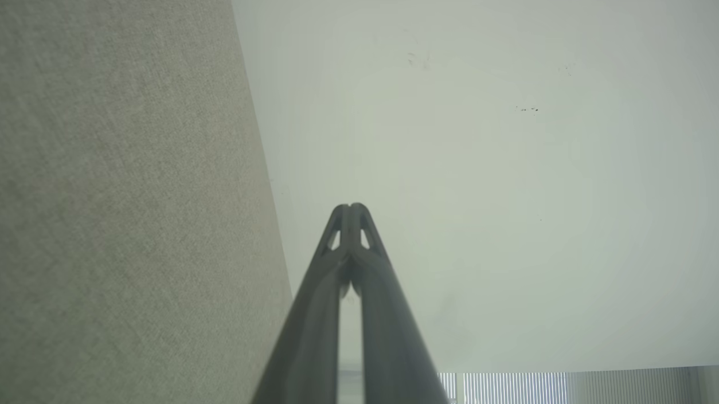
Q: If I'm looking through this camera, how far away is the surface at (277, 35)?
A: 48.5 cm.
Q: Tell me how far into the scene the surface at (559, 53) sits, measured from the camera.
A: 47.5 cm.
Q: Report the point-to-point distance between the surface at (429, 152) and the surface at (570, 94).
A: 27.9 cm.
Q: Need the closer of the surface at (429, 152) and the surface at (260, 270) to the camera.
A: The surface at (260, 270).
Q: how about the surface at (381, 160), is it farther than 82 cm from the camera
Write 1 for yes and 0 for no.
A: 0
